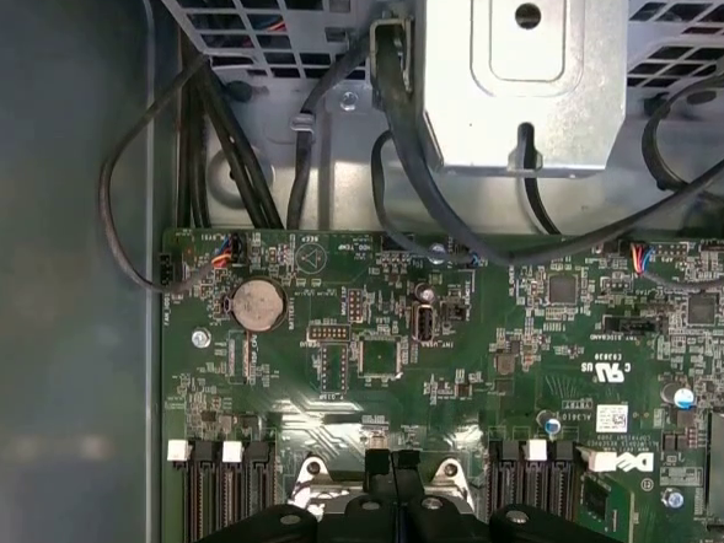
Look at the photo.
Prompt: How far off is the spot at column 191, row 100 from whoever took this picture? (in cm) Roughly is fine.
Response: Approximately 21 centimetres.

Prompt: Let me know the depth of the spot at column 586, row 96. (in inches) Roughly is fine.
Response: The depth is 5 inches.

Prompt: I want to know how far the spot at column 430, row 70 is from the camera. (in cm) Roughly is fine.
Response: Roughly 11 centimetres from the viewpoint.

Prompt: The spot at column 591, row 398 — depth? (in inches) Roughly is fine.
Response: Depth: 8 inches.

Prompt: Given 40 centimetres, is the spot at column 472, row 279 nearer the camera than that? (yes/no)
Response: Yes

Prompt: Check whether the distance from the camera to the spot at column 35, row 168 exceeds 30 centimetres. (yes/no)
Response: No

